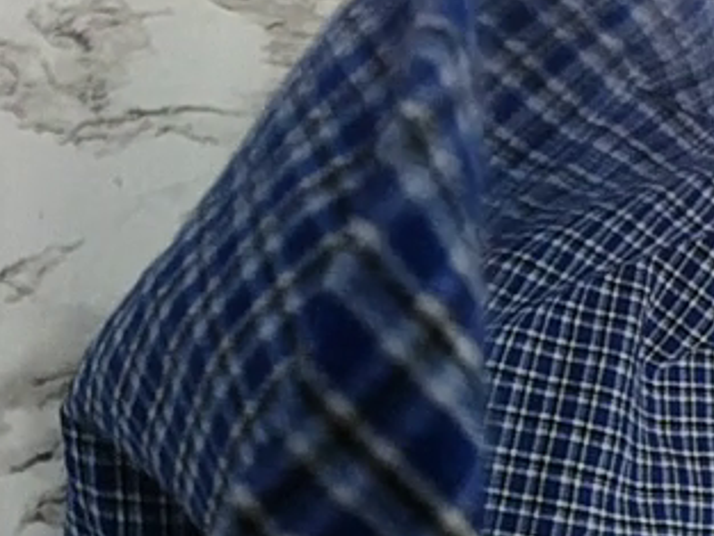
the spot at pixel (553, 441) distance from viewpoint ... 15.6 centimetres
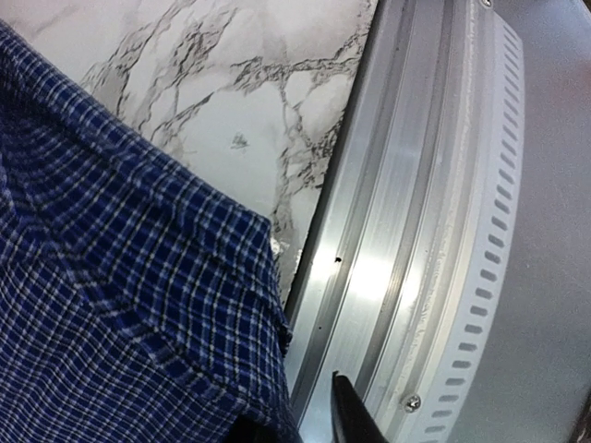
the spot at pixel (235, 205) distance from viewpoint ... 10.7 centimetres
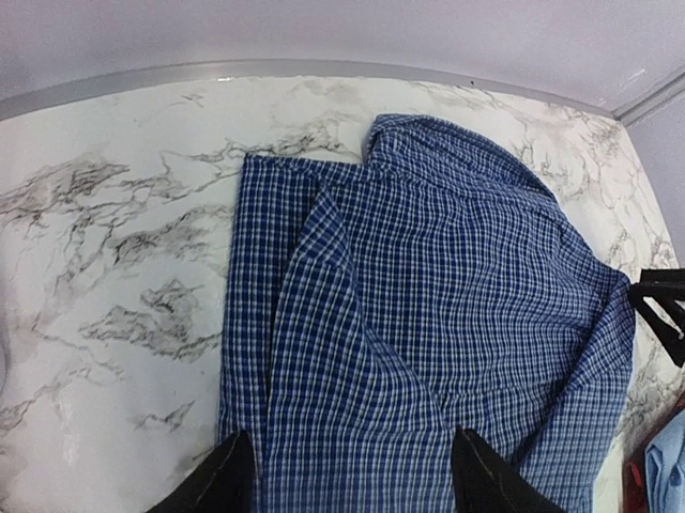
the spot at pixel (219, 171) distance from viewpoint ... 20.8 centimetres
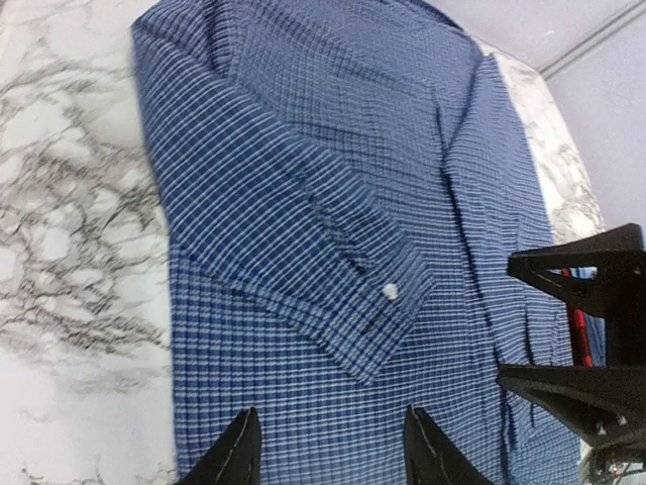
the spot at pixel (447, 233) distance from viewpoint ... 29.8 centimetres
